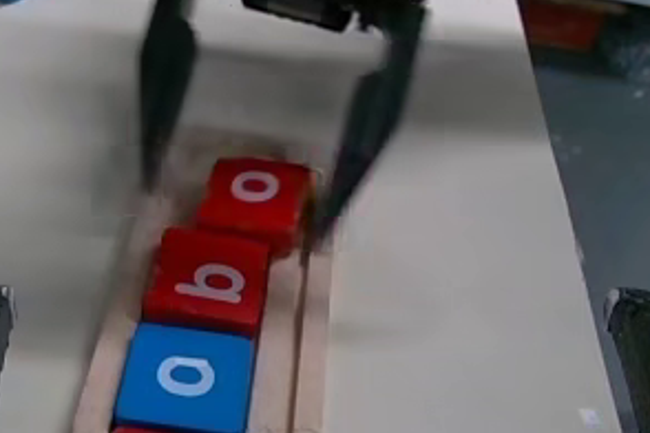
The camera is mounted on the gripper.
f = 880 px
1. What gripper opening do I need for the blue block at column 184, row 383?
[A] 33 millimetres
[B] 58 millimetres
A
